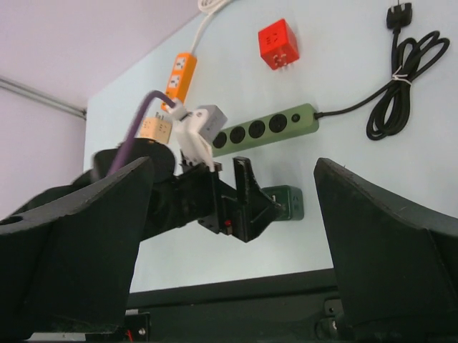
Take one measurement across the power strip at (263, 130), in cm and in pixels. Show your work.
True size ≈ 5.4 cm
Edge pixels: (260, 118), (267, 144)
Apparent size = √((267 − 260)² + (144 − 118)²) = 27 px
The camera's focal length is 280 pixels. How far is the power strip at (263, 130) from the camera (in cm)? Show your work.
Depth = focal length × true size ÷ apparent size = 280 × 5.4 ÷ 27 = 56.0 cm
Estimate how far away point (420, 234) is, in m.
0.069
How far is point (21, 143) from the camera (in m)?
0.919
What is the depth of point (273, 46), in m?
0.565
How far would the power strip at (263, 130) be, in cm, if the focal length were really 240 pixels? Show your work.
Depth = focal length × true size ÷ apparent size = 240 × 5.4 ÷ 27 = 48.0 cm
